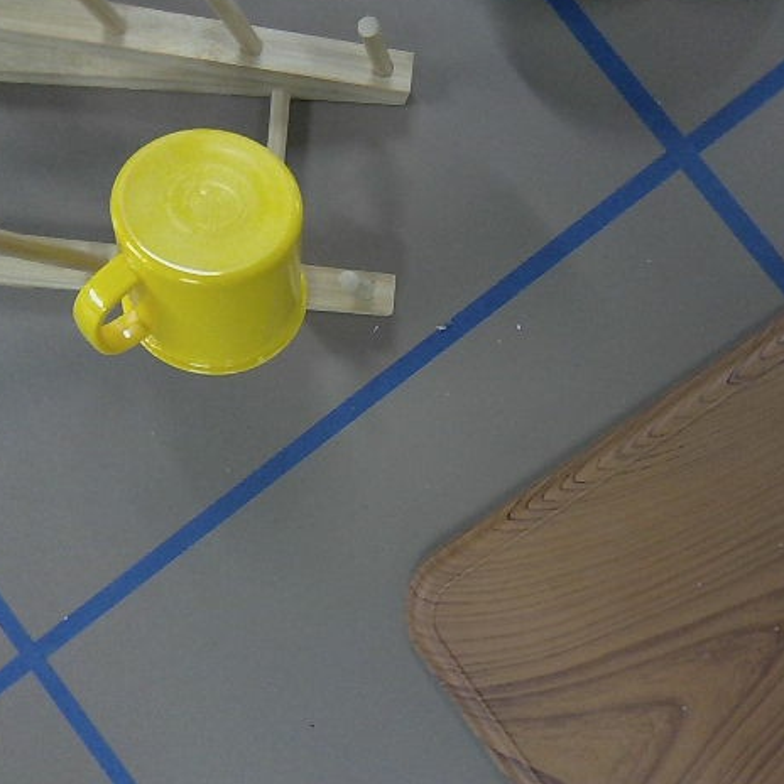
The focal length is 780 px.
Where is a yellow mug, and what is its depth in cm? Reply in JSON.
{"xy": [203, 277], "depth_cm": 26.5}
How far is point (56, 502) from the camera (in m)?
0.394
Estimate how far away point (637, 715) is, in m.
0.352
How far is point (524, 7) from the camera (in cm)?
36.6
